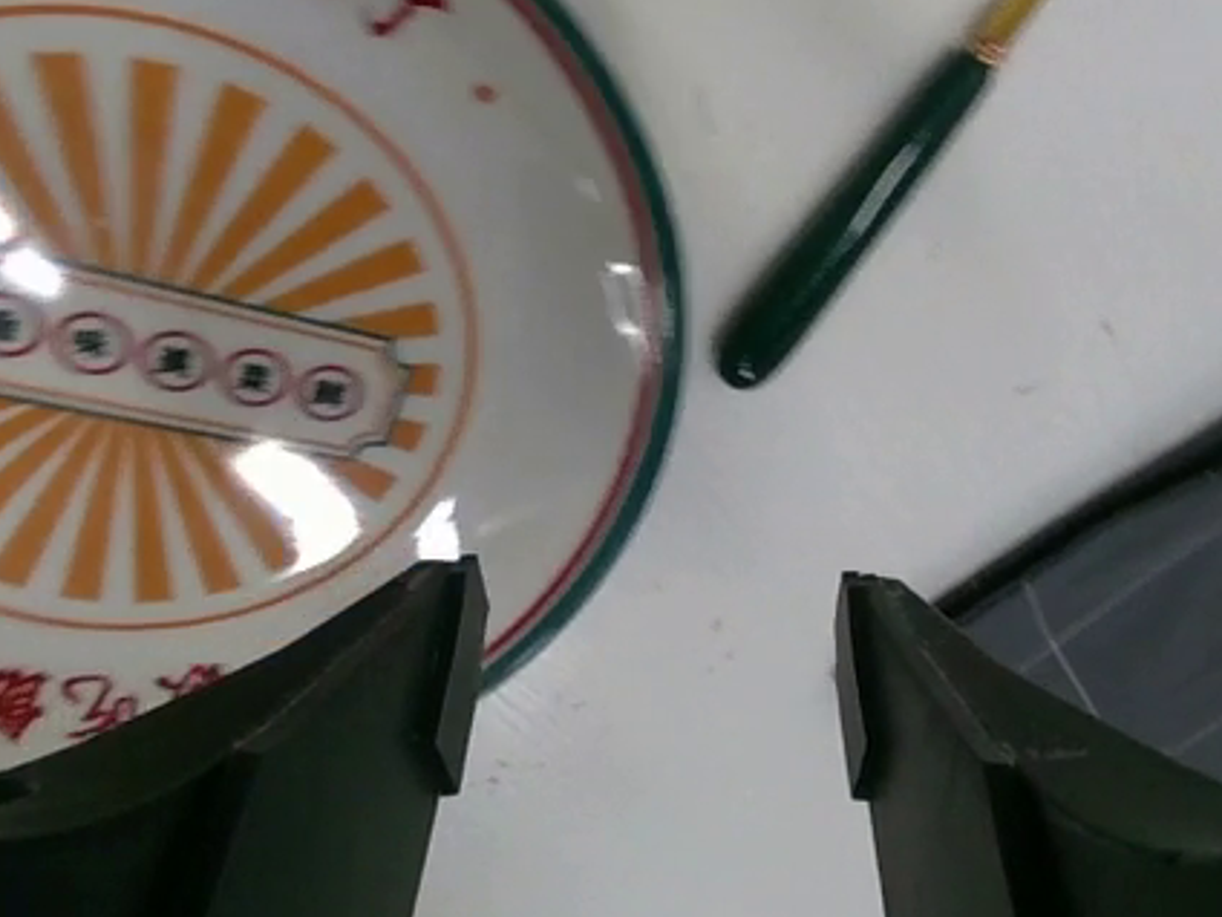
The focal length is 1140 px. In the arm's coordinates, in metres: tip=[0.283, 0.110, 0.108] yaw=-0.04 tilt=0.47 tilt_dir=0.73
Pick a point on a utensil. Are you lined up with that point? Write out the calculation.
Utensil: pixel (843, 246)
Where the gripper would land: (506, 308)
Offset right in the image ≈ 0.070 m
Offset up in the image ≈ 0.007 m
Image right, in the arm's axes = (cos(yaw), sin(yaw)) = (cos(-0.04), sin(-0.04)) = (0.999, -0.040)
Image up, in the arm's axes = (-sin(yaw), cos(yaw)) = (0.040, 0.999)
Move = offset right * image right + offset up * image up = 0.070 * (0.999, -0.040) + 0.007 * (0.040, 0.999) = (0.070, 0.004) m
New position = tip + move = (0.283, 0.110) + (0.070, 0.004) = (0.353, 0.114) m
Distance to move = sqrt(0.070^2 + 0.004^2) = 0.070 m
Lined up (within 0.02 m)? 0.070 >= 0.02, so no
